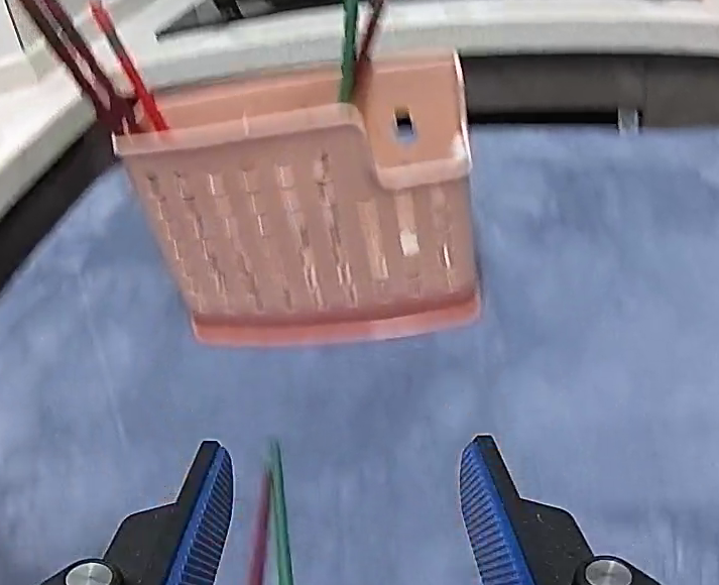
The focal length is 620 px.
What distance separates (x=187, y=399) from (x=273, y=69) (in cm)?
49.8

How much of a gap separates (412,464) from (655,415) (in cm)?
13.2

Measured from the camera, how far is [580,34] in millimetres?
638

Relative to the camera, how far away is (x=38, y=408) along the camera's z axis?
1.247 feet

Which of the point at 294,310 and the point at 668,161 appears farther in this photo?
the point at 668,161

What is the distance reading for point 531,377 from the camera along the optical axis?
33.6 centimetres

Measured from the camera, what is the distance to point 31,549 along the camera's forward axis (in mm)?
297

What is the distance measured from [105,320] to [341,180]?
233mm

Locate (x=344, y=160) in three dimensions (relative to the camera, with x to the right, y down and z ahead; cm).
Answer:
(-0.7, -6.5, 30.5)

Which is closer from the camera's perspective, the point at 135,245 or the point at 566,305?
the point at 566,305

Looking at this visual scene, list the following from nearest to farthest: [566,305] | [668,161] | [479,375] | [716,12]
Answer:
[479,375]
[566,305]
[668,161]
[716,12]

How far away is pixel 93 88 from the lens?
30.1cm

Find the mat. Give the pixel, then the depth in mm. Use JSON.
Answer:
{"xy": [696, 383], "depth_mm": 309}

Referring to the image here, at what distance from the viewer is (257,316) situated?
1.252 ft

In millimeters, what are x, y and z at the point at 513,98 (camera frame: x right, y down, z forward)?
(188, -236, 719)

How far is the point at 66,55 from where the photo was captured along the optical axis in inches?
11.23

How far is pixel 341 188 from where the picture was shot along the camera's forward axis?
12.45 inches

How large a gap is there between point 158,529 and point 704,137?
1.850 ft
